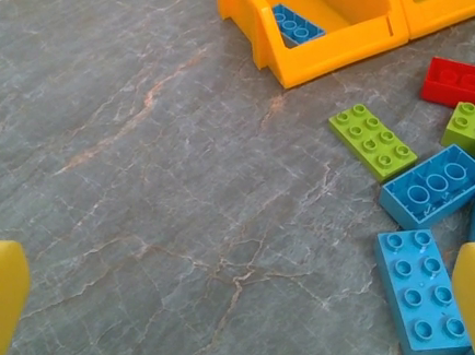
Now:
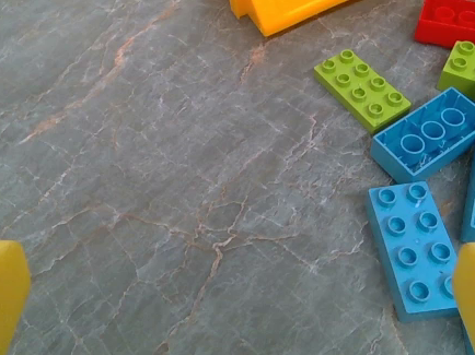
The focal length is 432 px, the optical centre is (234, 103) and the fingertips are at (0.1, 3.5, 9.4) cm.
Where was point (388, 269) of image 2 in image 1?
[395, 308]
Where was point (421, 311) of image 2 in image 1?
[425, 349]
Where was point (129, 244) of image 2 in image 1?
[156, 273]
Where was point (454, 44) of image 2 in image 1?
[457, 104]
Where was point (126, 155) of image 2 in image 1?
[154, 191]
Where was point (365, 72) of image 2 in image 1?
[375, 126]
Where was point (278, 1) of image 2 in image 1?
[298, 57]
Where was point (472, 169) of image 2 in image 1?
[472, 221]
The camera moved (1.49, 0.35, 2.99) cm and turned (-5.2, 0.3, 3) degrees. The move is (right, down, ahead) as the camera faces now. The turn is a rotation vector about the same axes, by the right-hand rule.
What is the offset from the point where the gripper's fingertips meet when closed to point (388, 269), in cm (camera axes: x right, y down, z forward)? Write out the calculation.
Same point in image 1: (395, 308)
Lens distortion: small, but the shift is too small to rely on once the turn is undone
Depth ≈ 21.2 cm
Right of the camera = (x − centre x) × depth / focal length = (388 − 234) × 21.2 / 432 = 7.6 cm
Down from the camera = (y − centre y) × depth / focal length = (269 − 103) × 21.2 / 432 = 8.1 cm
Offset = (right, down, depth) − fingertips = (7.6, 8.1, 21.2) − (0.1, 3.5, 9.4) = (7.5, 4.6, 11.8) cm
Would the fingertips close on that exact spot? no
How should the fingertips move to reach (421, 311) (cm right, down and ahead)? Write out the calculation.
Same point in image 1: (425, 349)
Lens distortion: small
Corrected for the turn = (425, 349) rotated by (5.2, -0.3, -3) degrees = (425, 289)
Shift in y = 289 − 311 = -22 px
Pixels from centre = 289 − 103 = 186 px
Depth = (focal length × move down − pixels from centre × move ahead) / shift = (432 × 0.35 − 186 × 2.99) / (-22) = (151.2 − 556.14) / (-22) = -404.94 / (-22) = 18.4 cm
Right of the camera ≈ 8.1 cm
Down from the camera ≈ 9.0 cm
Offset = (right, down, depth) − fingertips = (8.1, 9.0, 18.4) − (0.1, 3.5, 9.4) = (8.0, 5.5, 9.0) cm
Would the fingertips close on that exact spot? no
